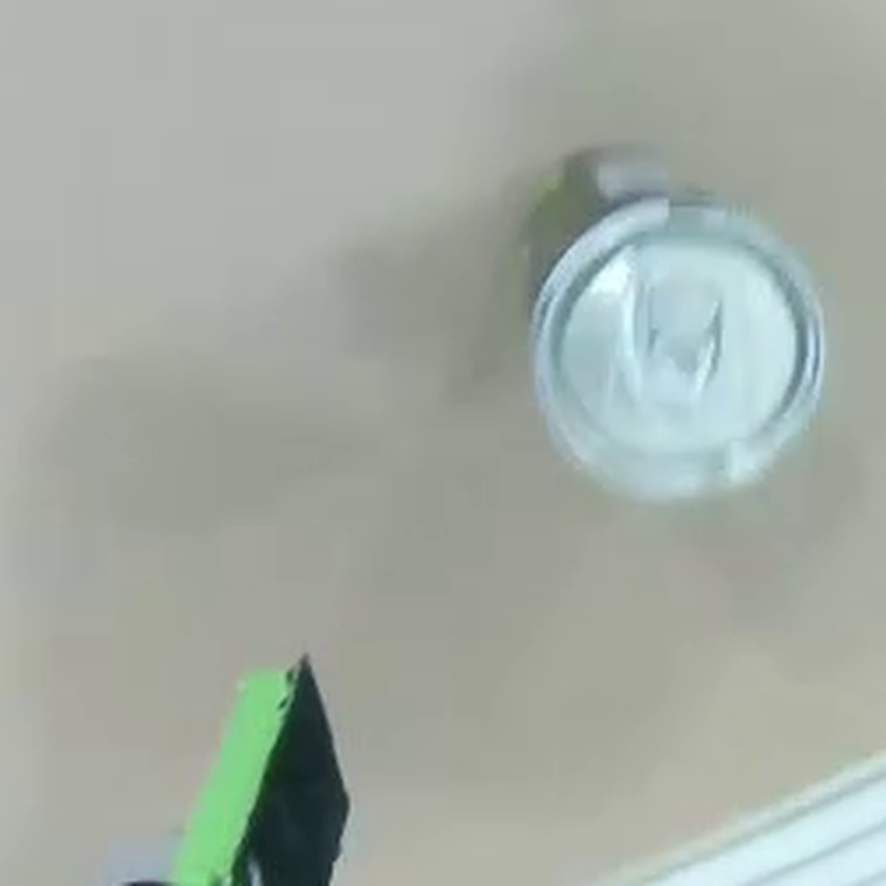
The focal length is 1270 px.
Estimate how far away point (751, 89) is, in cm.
35.8
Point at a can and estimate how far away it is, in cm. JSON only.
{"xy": [677, 316], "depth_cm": 22.8}
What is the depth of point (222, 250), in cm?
35.3
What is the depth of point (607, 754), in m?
0.398
